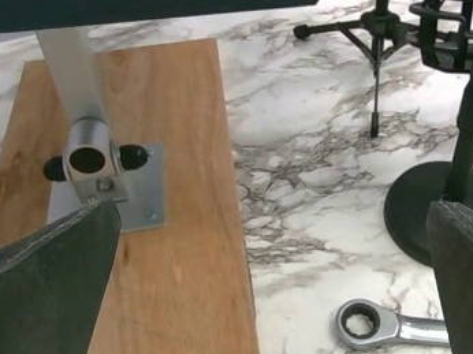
(1) Do you know how far the fingertips are from the wrench at (394, 327)?
[1] 15.7 cm
[2] 27.4 cm
[3] 48.0 cm
Solution: 2
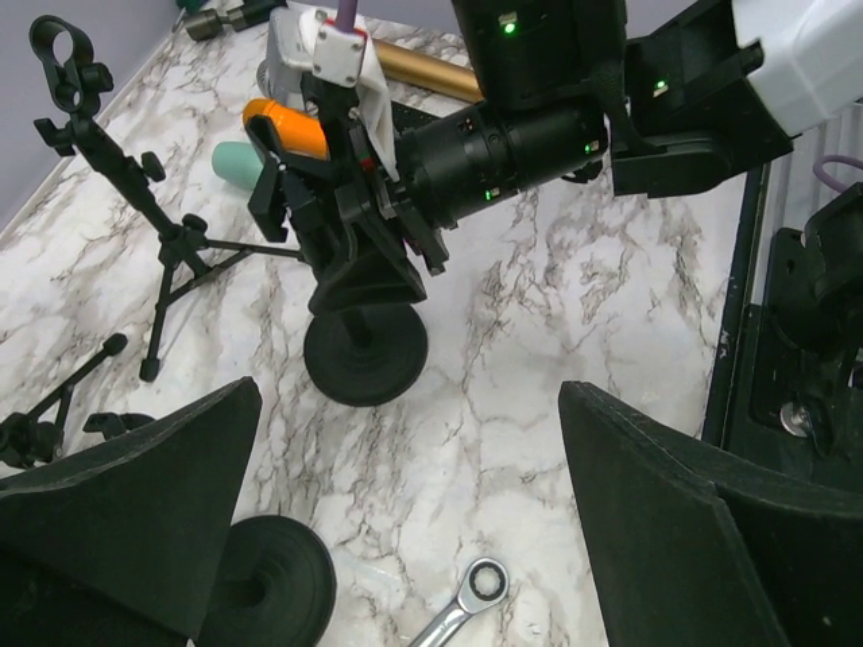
(2) Do you know how far the fingertips are from the small tripod at (76, 81)?
[1] 9.4 cm
[2] 17.8 cm
[3] 33.9 cm
Solution: 3
